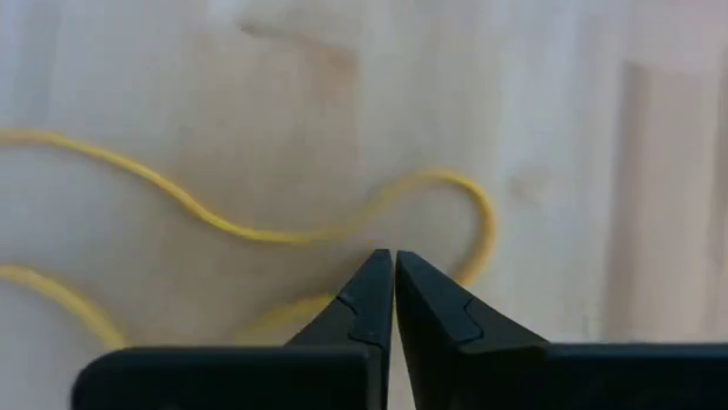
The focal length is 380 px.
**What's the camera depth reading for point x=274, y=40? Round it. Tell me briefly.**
Roughly 9 cm from the viewpoint.

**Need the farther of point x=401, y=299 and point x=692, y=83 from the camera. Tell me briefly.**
It's point x=692, y=83.

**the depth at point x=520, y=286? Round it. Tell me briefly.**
Estimated at 11 cm.

